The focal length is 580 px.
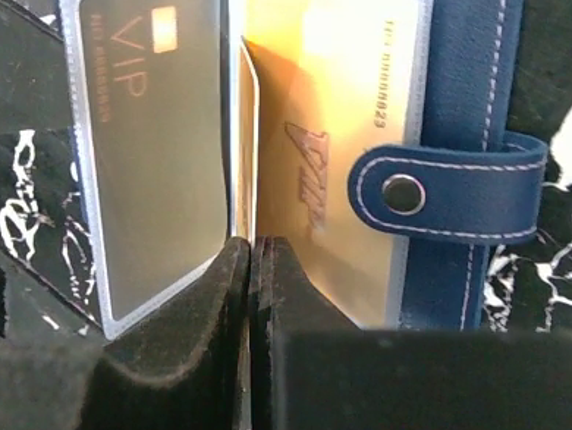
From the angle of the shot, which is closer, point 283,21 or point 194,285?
point 194,285

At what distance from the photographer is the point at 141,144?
15.2 centimetres

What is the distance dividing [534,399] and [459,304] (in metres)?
0.124

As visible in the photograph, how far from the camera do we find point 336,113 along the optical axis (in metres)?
0.144

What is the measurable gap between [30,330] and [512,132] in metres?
0.282

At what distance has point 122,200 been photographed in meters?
0.152

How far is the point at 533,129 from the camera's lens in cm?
13.7

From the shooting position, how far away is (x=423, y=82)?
0.132 metres

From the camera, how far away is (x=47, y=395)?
32 mm

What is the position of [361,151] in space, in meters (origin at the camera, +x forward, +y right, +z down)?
(0.145, 0.019, -0.016)

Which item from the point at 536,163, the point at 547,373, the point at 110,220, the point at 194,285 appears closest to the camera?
the point at 547,373

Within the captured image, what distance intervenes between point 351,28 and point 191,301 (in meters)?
0.076

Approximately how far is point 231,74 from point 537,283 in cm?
10.1

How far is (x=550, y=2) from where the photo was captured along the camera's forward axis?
0.410 ft

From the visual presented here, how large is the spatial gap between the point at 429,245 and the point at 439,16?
56mm

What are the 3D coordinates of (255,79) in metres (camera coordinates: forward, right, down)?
(0.147, -0.008, -0.035)

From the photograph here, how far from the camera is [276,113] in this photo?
155 mm

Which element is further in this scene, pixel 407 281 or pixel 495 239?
pixel 407 281

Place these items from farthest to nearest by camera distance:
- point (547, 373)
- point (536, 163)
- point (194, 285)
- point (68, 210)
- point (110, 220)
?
point (68, 210)
point (110, 220)
point (536, 163)
point (194, 285)
point (547, 373)

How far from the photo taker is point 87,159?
142mm

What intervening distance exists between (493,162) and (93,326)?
21.8cm

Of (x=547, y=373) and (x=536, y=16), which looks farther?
(x=536, y=16)

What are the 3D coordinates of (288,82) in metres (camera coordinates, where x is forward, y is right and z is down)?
(0.149, 0.001, -0.035)
